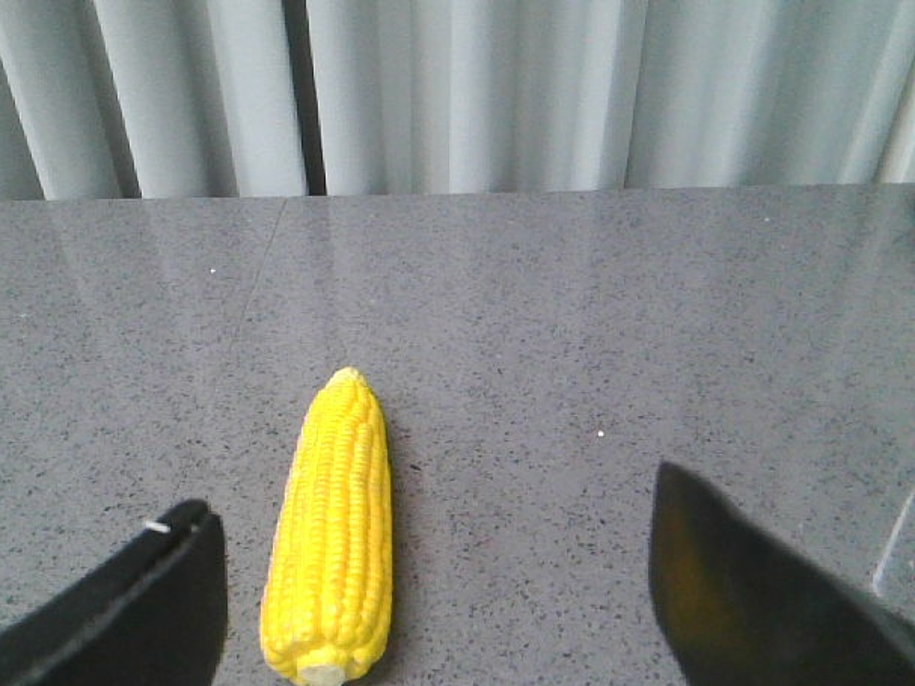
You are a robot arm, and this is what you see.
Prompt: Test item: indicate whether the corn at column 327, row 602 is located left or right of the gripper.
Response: left

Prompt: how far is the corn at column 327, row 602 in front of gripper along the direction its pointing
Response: 12.8 cm

